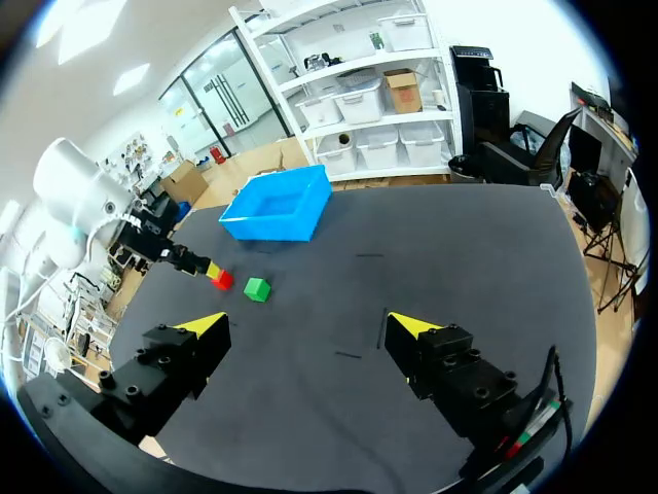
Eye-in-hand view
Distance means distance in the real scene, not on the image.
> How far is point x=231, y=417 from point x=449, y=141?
1.83 meters
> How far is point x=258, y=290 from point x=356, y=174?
1.42 meters
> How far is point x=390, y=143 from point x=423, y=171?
0.30 meters
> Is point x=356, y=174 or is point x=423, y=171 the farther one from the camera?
point x=356, y=174
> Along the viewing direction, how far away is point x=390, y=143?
1.30 meters
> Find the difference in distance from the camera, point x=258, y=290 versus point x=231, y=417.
0.12 meters
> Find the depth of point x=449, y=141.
1.27 meters
